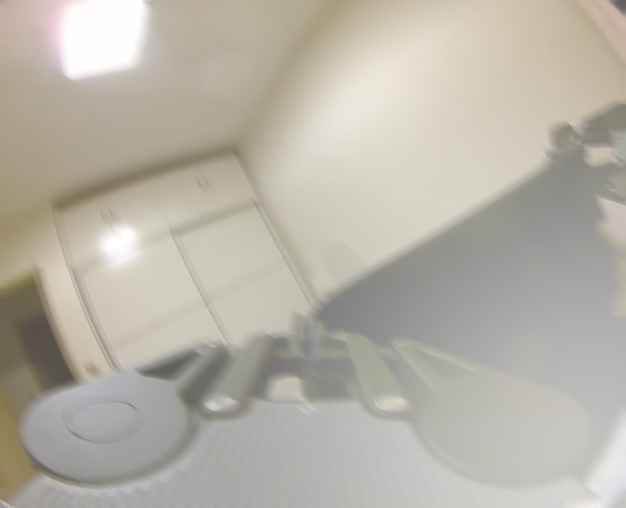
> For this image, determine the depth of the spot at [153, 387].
Close to 6.5cm.
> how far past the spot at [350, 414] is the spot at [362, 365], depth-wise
Close to 2.1cm.
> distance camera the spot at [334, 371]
The camera is 10.4cm from the spot at [334, 371].
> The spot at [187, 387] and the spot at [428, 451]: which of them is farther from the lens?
The spot at [187, 387].
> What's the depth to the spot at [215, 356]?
Roughly 9.0cm from the viewpoint.
